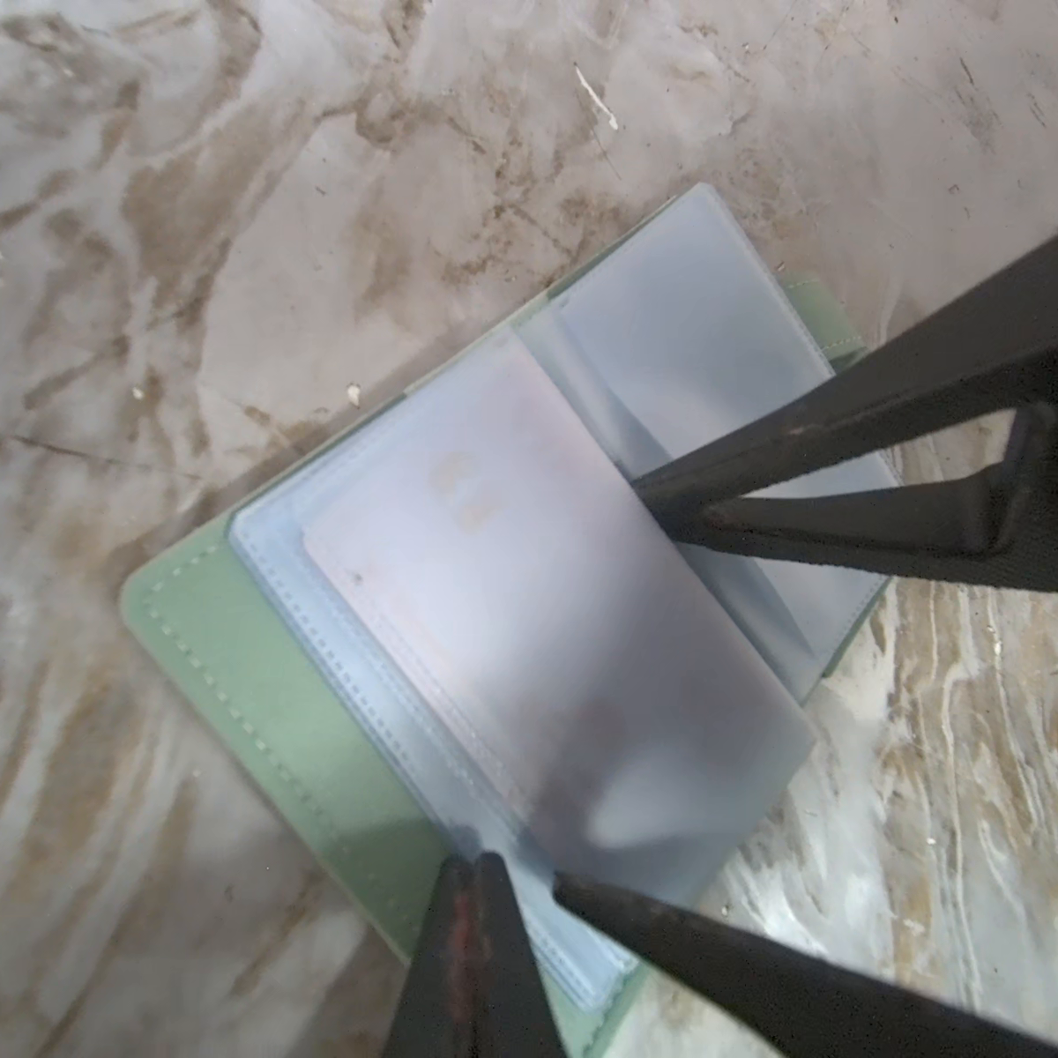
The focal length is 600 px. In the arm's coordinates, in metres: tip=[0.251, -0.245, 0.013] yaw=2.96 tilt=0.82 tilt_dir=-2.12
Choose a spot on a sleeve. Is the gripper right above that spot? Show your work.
Sleeve: pixel (559, 953)
Where the gripper would land: (449, 894)
Offset right in the image: about 0.017 m
Offset up in the image: about -0.008 m
Image right, in the arm's axes = (cos(yaw), sin(yaw)) = (cos(2.96), sin(2.96)) = (-0.984, 0.181)
Image up, in the arm's axes = (-sin(yaw), cos(yaw)) = (-0.181, -0.984)
Move = offset right * image right + offset up * image up = 0.017 * (-0.984, 0.181) + (-0.008) * (-0.181, -0.984) = (-0.015, 0.011) m
Target = tip + move = (0.251, -0.245) + (-0.015, 0.011) = (0.236, -0.234) m
Length of the move = sqrt((-0.015)^2 + 0.011^2) = 0.019 m
Lined up (within 0.02 m)? 0.019 < 0.02, so yes
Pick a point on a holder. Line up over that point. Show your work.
Holder: pixel (277, 677)
Where the gripper would land: (449, 894)
Offset right in the image: about -0.031 m
Offset up in the image: about 0.032 m
Image right, in the arm's axes = (cos(yaw), sin(yaw)) = (cos(2.96), sin(2.96)) = (-0.984, 0.181)
Image up, in the arm's axes = (-sin(yaw), cos(yaw)) = (-0.181, -0.984)
Move = offset right * image right + offset up * image up = -0.031 * (-0.984, 0.181) + 0.032 * (-0.181, -0.984) = (0.025, -0.037) m
Target = tip + move = (0.251, -0.245) + (0.025, -0.037) = (0.276, -0.282) m
Length of the move = sqrt(0.025^2 + (-0.037)^2) = 0.045 m
Lined up already (within 0.02 m)? 0.045 >= 0.02, so no
